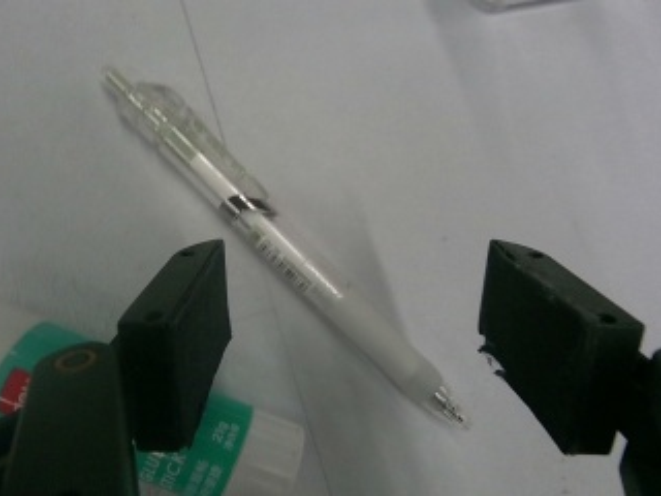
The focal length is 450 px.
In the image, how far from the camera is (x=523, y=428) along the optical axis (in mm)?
144

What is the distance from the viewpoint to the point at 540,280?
3.19 inches

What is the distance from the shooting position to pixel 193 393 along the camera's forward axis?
0.076 m

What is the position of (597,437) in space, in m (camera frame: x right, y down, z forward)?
(0.042, 0.030, 0.072)

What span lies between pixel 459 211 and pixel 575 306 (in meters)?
0.082

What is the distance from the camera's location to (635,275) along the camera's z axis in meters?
0.161

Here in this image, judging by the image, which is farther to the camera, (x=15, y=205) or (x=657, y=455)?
(x=15, y=205)

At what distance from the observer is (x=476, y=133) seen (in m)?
0.158

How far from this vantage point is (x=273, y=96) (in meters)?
0.145

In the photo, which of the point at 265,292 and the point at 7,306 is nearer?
the point at 7,306

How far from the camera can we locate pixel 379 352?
13.4 centimetres

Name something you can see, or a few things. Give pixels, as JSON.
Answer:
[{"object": "clear white pen", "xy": [292, 253]}]

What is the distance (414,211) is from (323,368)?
0.190 feet

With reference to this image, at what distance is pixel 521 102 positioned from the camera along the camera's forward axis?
16.4 centimetres

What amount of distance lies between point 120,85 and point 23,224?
0.160 feet

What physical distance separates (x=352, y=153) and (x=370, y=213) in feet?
0.068

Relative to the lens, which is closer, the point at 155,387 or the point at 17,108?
the point at 155,387

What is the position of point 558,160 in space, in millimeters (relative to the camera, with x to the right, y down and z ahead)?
(81, -31, 163)
